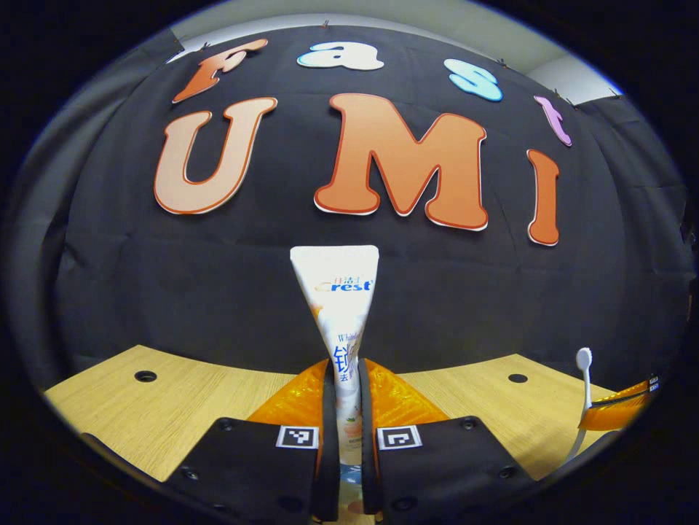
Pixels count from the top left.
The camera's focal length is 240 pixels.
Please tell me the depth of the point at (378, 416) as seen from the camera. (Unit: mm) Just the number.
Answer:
73
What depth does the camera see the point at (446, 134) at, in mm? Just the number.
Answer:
435
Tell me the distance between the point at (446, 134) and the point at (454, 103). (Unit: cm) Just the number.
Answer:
16.3
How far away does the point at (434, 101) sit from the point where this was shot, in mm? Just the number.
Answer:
434
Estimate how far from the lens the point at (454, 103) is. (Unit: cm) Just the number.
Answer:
44.2
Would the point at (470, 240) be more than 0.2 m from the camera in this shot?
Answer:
Yes
